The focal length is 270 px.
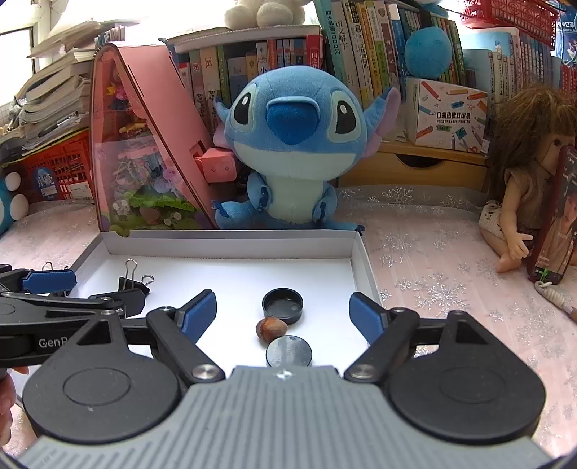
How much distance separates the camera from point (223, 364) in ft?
0.591

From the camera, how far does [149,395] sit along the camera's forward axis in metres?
0.044

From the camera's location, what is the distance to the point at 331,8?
10.95 inches

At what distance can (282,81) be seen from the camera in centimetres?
22.5

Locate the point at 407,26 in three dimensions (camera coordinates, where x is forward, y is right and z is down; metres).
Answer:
(0.286, 0.184, -0.305)

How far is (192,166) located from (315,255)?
6.67 inches

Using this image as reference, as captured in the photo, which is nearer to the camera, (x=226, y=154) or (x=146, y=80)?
(x=146, y=80)

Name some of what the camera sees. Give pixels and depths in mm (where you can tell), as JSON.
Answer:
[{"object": "hollow black cap", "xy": [282, 306], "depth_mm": 222}, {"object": "phone", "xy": [552, 217]}, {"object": "flat black disc", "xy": [289, 352], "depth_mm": 179}, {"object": "hazelnut", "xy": [271, 328], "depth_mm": 191}, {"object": "doll", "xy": [523, 188]}]

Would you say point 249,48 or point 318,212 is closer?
point 318,212

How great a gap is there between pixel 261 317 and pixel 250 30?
0.349 meters

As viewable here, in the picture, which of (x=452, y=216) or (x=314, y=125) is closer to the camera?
(x=314, y=125)

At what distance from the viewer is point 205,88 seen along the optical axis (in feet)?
1.127

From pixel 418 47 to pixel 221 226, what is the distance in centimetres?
35.1

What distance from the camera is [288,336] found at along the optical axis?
19.0cm

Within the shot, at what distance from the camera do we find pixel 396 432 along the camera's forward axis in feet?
0.118

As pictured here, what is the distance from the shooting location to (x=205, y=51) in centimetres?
31.2

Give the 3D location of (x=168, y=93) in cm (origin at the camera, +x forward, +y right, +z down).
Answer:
(26.5, -13.6, -15.9)

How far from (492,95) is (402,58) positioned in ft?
0.499
